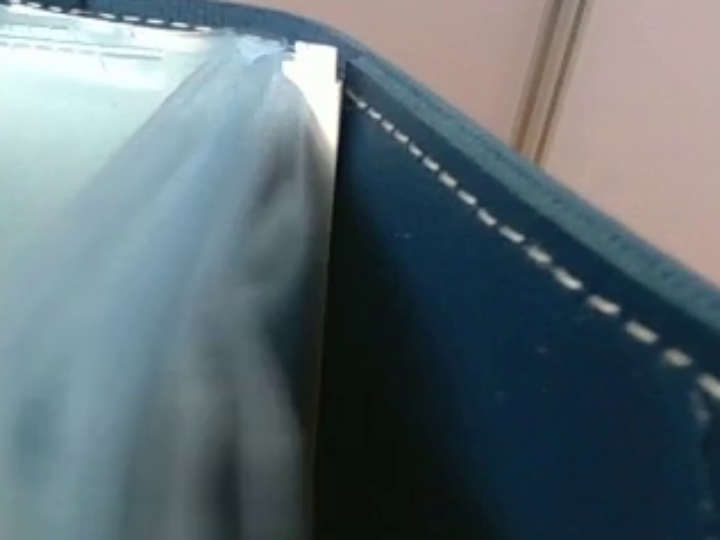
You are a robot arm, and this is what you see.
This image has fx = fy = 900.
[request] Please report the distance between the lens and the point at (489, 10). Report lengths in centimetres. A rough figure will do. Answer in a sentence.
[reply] The depth at the point at (489, 10) is 80 cm.
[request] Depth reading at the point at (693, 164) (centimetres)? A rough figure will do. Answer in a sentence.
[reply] Judging by eye, the point at (693, 164) is 78 cm from the camera.
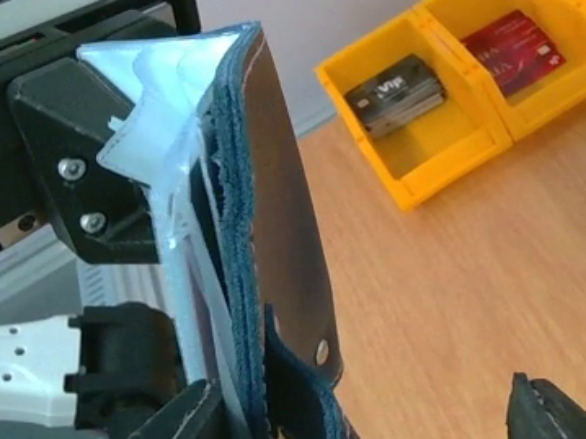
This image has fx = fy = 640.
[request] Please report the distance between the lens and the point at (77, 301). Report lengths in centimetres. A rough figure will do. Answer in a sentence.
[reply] The depth at the point at (77, 301) is 72 cm.
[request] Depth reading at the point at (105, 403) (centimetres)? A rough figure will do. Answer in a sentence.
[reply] Judging by eye, the point at (105, 403) is 46 cm from the camera.
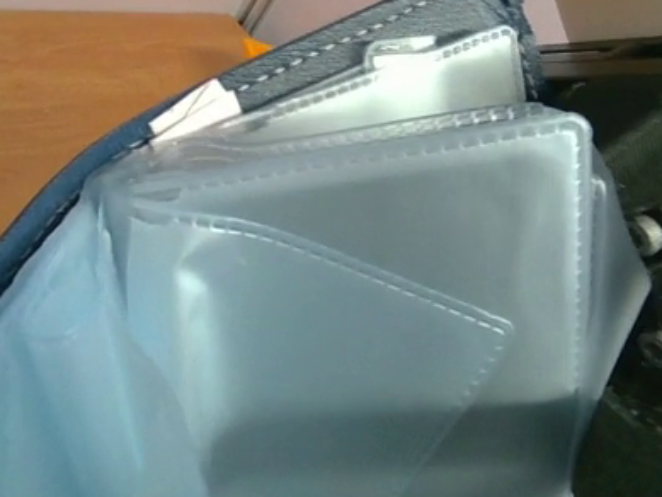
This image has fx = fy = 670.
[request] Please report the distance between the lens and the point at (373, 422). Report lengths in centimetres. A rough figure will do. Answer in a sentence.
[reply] The depth at the point at (373, 422) is 9 cm.
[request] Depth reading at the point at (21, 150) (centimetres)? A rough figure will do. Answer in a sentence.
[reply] Judging by eye, the point at (21, 150) is 56 cm from the camera.
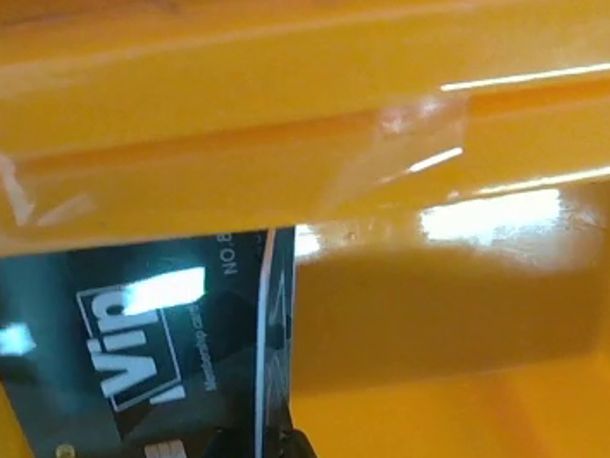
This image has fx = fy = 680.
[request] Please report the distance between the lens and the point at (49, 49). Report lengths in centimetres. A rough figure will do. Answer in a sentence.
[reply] The depth at the point at (49, 49) is 6 cm.
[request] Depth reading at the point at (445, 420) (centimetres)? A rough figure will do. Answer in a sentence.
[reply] Judging by eye, the point at (445, 420) is 18 cm from the camera.
